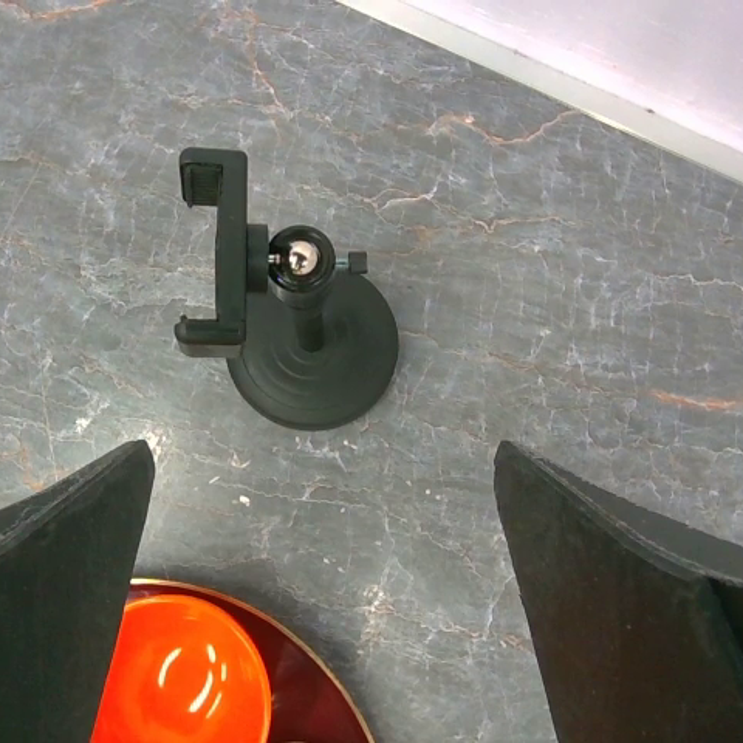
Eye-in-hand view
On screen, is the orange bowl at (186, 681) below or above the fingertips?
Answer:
Below
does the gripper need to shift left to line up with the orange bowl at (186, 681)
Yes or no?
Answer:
Yes
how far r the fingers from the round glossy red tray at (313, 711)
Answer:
27.7 centimeters
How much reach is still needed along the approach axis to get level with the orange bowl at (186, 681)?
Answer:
0.6 centimeters
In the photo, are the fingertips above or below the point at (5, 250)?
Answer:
Below
